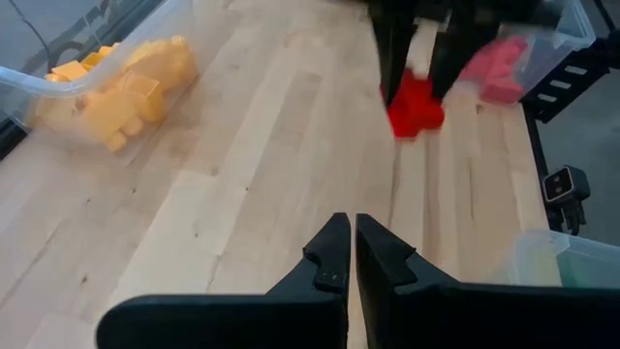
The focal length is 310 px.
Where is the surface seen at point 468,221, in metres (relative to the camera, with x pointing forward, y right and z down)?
(0.432, 0.216, 0.061)

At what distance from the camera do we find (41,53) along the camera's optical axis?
41.2cm

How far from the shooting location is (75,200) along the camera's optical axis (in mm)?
375

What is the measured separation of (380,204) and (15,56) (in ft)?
1.628

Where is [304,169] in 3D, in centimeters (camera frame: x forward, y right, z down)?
(44.3, -1.1, -1.2)

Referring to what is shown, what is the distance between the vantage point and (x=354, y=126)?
50.0 centimetres

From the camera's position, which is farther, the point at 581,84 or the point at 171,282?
the point at 581,84

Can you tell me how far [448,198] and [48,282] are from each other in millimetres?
492

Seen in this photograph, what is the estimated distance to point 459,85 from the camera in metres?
0.581

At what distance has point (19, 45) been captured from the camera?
0.385 m

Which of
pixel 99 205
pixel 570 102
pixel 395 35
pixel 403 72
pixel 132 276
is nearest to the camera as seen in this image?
pixel 395 35

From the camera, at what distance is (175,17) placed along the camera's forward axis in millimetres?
394

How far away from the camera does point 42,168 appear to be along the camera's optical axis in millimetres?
392

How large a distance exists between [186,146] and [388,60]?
30.9cm

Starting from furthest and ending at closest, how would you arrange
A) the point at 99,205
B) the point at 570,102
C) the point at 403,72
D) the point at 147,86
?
the point at 570,102 > the point at 147,86 > the point at 99,205 > the point at 403,72

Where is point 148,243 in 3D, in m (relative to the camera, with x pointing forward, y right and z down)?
(0.359, -0.188, 0.076)

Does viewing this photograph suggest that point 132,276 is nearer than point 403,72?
No

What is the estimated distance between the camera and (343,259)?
7.3cm

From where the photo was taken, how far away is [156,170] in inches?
16.20

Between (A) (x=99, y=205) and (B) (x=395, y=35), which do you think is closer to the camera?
(B) (x=395, y=35)

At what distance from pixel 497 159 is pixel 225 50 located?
500 millimetres

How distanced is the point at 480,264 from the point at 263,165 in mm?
314

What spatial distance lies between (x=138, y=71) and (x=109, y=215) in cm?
17.6
